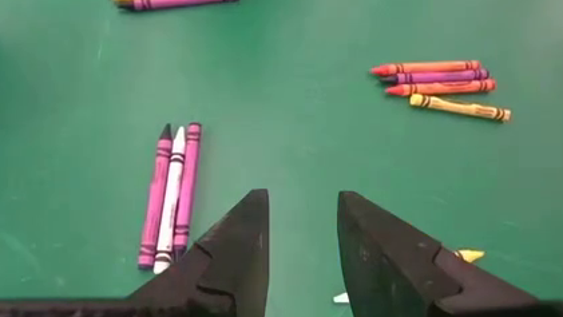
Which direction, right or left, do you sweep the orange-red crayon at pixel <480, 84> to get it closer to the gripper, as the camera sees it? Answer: Left.
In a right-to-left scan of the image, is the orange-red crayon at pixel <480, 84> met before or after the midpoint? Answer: Before.
